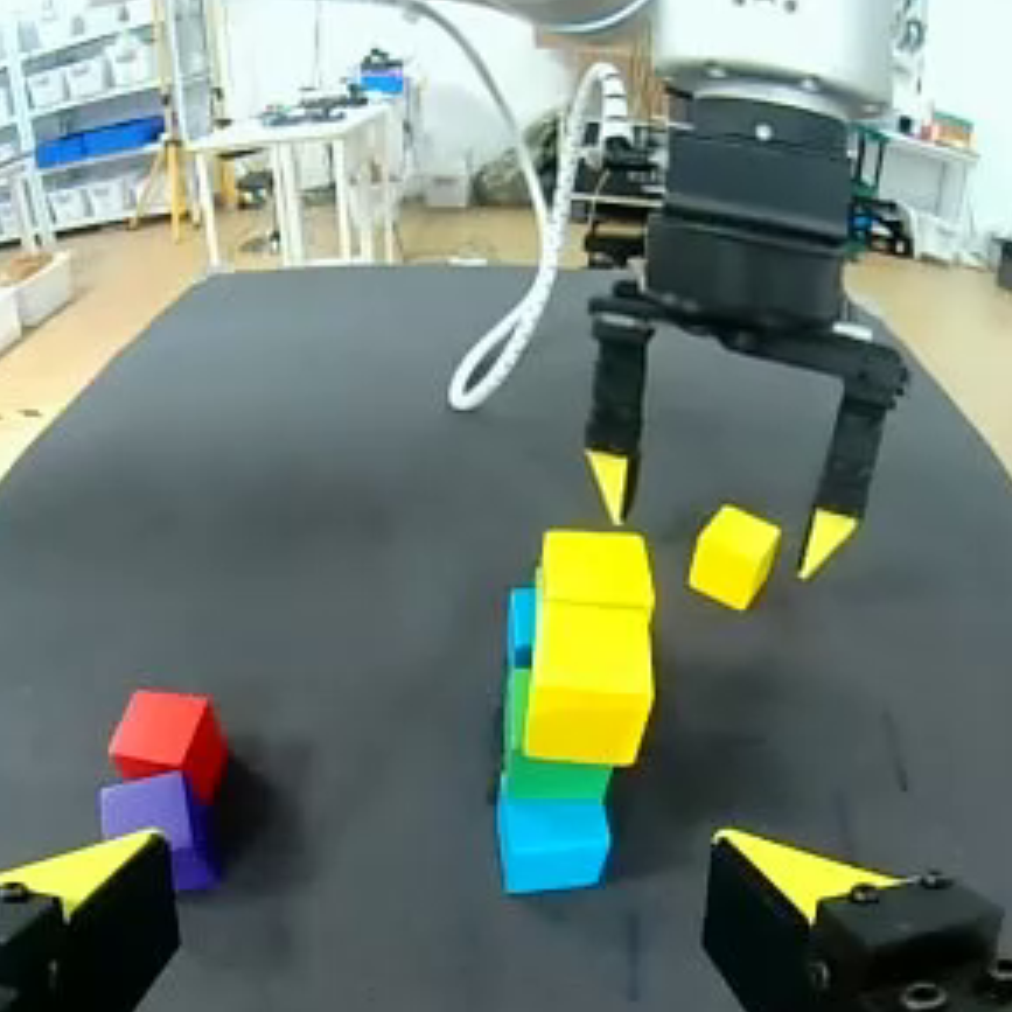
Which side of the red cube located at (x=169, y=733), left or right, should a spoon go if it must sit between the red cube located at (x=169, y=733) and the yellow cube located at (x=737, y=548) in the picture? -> Right
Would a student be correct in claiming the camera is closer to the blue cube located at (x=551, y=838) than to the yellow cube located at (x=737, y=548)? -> Yes
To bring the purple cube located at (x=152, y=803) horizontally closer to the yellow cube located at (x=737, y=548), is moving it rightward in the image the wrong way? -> No
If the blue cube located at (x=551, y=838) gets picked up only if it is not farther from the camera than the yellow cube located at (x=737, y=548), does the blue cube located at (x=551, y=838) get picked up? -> Yes
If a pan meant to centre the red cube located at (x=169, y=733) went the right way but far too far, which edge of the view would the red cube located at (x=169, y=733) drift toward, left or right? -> Right
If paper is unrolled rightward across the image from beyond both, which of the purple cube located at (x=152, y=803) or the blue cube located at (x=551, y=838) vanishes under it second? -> The blue cube
